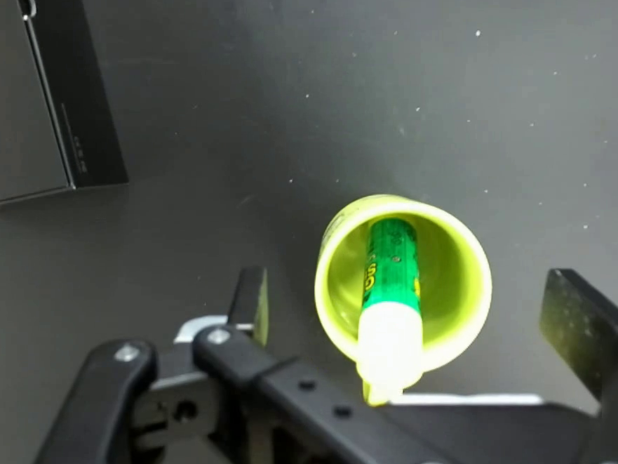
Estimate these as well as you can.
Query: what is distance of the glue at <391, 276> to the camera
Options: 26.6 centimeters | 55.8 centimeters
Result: 26.6 centimeters
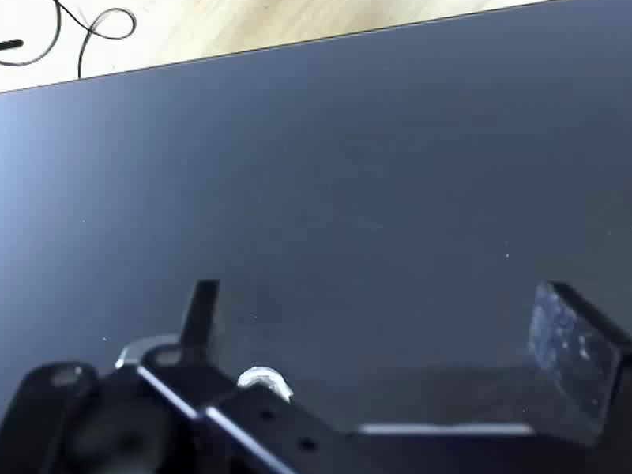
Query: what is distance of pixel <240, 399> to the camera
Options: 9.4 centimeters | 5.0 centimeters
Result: 9.4 centimeters
